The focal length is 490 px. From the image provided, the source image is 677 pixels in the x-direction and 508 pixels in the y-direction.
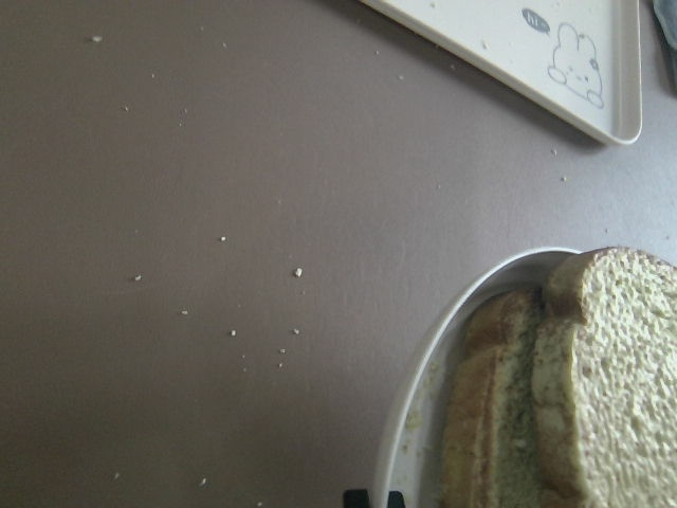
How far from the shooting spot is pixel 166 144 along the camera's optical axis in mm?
233

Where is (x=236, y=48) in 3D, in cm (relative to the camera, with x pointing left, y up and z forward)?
(5.5, 11.1, 26.2)

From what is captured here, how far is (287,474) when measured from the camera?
22.2 cm

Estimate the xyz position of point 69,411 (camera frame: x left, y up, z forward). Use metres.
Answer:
(0.106, -0.060, 0.192)

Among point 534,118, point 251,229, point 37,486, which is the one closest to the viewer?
point 37,486

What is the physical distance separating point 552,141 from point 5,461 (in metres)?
0.365

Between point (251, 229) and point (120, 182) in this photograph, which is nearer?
point (120, 182)

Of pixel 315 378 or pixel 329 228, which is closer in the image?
pixel 315 378

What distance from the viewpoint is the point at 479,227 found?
0.306 m

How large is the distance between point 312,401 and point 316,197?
0.104m

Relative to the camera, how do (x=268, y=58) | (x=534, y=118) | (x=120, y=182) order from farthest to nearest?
(x=534, y=118), (x=268, y=58), (x=120, y=182)

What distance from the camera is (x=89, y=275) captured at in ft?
0.677

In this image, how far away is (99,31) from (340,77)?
4.96 inches

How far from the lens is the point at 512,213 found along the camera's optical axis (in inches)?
12.62

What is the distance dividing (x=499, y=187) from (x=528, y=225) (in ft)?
0.104

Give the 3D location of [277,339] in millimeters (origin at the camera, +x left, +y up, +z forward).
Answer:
(29, -39, 235)

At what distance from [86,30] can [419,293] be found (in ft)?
0.695

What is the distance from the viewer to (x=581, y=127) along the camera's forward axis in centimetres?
36.4

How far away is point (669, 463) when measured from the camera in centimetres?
18.9

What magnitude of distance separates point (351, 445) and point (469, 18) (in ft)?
0.955

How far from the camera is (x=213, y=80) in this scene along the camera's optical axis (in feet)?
0.824

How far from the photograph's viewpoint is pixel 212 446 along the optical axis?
8.32 inches

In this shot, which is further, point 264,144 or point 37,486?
point 264,144
